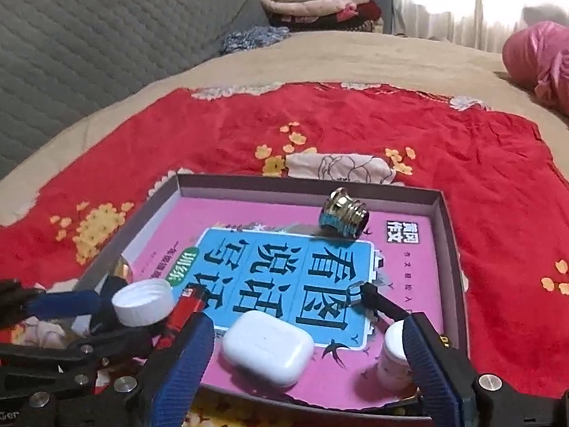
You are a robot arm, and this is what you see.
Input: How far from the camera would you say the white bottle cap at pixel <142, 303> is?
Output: 21.1 centimetres, roughly.
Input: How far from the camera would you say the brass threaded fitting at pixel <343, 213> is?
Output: 28.3 centimetres, roughly.
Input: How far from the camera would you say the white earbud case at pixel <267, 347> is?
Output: 19.5 centimetres, roughly.
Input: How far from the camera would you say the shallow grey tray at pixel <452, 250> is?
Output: 24.8 centimetres, roughly.
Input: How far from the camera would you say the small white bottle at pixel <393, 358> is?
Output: 16.4 centimetres, roughly.
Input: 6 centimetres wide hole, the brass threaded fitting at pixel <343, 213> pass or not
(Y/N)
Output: Y.
